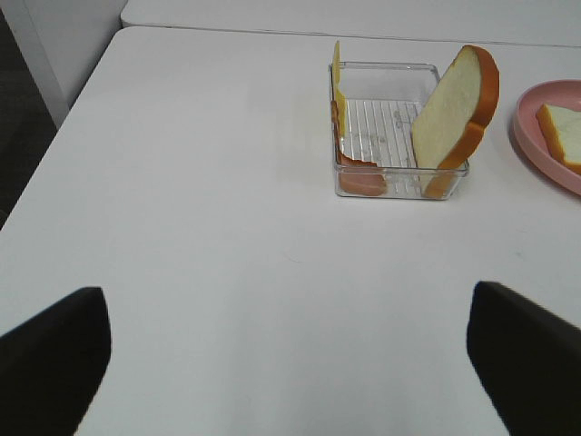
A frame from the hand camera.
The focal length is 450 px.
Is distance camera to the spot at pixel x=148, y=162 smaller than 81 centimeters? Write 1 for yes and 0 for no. 1
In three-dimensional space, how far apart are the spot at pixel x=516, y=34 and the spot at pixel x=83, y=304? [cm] ~78.1 centimeters.
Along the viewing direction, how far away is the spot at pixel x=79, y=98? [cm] ~57.0 centimeters.
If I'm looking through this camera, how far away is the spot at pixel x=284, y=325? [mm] ~376 millimeters.
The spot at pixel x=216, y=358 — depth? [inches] ~14.0 inches.
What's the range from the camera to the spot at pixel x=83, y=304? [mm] ~105 millimeters.
